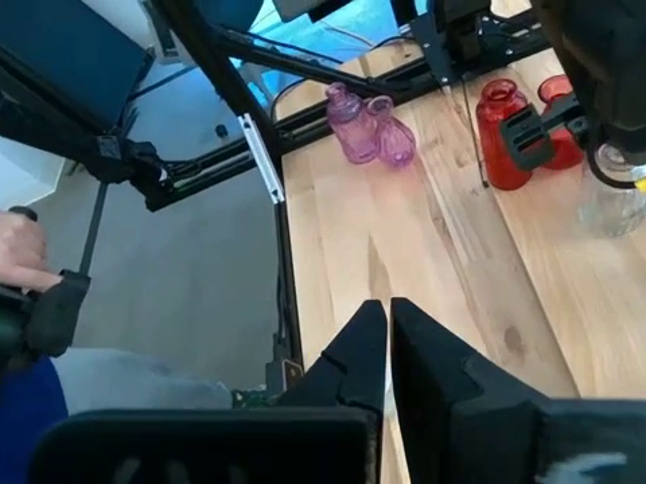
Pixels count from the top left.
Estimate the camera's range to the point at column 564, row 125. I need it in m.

0.347 m

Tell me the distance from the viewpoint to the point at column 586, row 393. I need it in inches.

14.8 in

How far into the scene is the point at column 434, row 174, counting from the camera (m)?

0.631 m

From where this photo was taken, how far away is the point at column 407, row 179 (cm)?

64.7 cm

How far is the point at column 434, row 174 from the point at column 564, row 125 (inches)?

11.3 in

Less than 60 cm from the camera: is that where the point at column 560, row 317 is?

Yes

